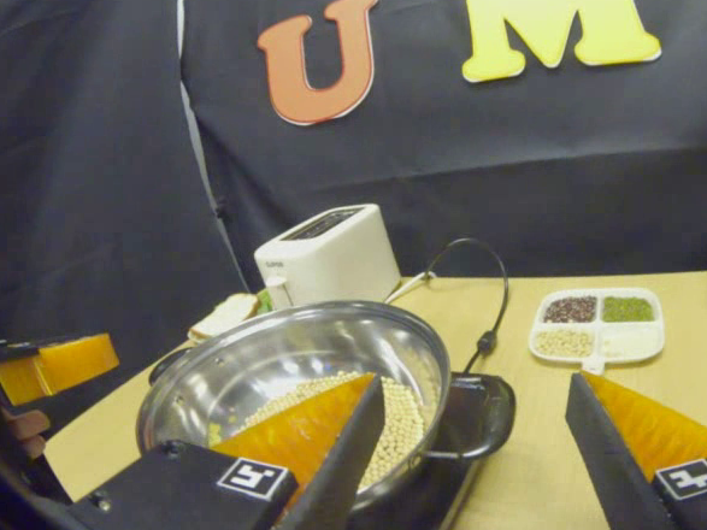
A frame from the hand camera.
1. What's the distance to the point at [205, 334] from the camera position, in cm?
Approximately 59.5 cm.
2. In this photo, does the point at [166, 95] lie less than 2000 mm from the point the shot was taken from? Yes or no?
Yes
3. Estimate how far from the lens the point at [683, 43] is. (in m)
The point at [683, 43] sits about 0.360 m away.
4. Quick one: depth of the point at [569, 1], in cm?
The depth is 45.1 cm.
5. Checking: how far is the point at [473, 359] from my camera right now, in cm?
Somewhere near 42.3 cm.
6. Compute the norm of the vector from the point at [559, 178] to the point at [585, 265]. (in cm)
I get 20.0 cm.
